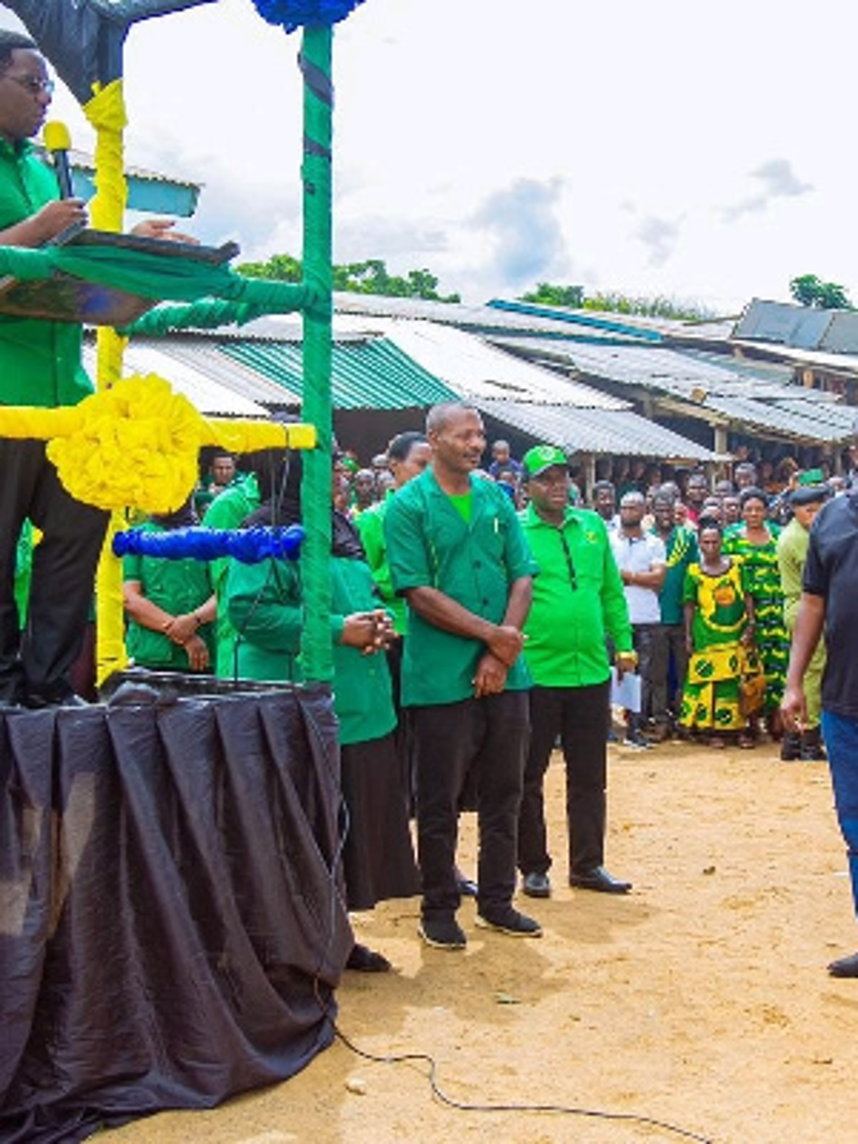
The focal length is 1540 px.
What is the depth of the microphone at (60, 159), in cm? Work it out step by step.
Edge pixels: (53, 120), (66, 199)
Physical span across the view ≈ 22.6 cm
Span in the image = √((66 - 53)² + (199 - 120)²) = 80 px
Depth = focal length × physical span / span in the image = 1540 × 22.6 / 80 = 435.1 cm
